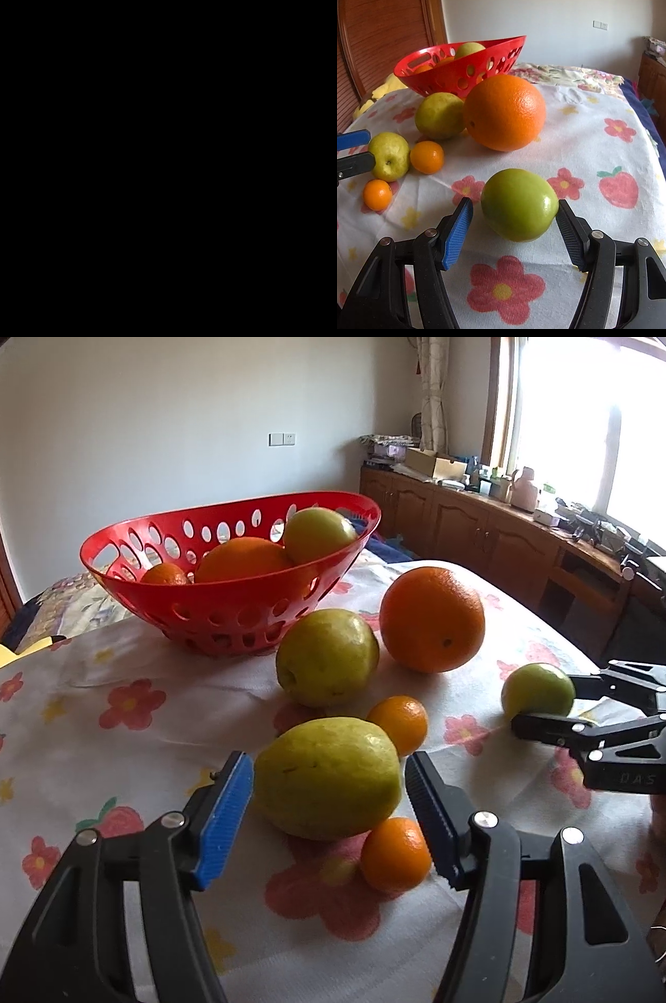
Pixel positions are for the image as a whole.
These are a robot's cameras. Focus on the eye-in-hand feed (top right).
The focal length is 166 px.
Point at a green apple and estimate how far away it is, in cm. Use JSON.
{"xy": [518, 202], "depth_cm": 9.1}
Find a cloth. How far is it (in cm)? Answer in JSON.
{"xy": [599, 114], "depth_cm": 22.9}
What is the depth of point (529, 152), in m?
0.182
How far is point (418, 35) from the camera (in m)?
0.799
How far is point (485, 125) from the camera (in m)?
0.139
